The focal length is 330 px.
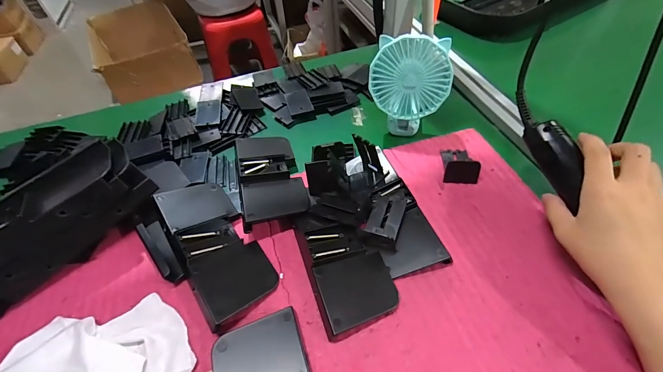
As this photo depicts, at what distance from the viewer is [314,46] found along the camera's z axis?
5.421 ft

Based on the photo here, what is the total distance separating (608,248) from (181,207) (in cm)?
40.1

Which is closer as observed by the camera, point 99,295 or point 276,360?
point 276,360

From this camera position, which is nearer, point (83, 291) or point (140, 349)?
point (140, 349)

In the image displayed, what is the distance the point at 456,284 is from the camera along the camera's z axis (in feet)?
1.036

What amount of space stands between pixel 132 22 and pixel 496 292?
1.856m

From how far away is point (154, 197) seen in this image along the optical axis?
0.362 metres

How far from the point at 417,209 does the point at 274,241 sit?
15.8 cm

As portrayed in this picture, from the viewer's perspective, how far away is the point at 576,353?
0.271 metres

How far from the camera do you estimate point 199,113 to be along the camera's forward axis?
0.498 meters

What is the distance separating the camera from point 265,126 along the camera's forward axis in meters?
0.489

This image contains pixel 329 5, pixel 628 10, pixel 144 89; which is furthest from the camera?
pixel 144 89

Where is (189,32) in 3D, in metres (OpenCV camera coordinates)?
(-1.006, -1.094, 2.365)

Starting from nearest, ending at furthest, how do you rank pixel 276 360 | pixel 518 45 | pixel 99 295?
pixel 276 360 < pixel 99 295 < pixel 518 45

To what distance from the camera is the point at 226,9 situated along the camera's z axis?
144.7cm

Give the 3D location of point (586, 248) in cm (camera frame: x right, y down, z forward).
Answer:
(21.6, 5.3, 27.2)

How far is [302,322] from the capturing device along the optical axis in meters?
0.302

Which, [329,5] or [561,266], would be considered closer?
[561,266]

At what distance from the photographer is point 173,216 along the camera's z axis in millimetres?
352

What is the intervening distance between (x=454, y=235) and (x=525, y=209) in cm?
9.2

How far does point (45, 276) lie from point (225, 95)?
0.326 m

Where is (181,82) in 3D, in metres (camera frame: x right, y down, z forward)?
(-0.596, -0.412, 1.325)

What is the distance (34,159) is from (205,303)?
1.132 ft
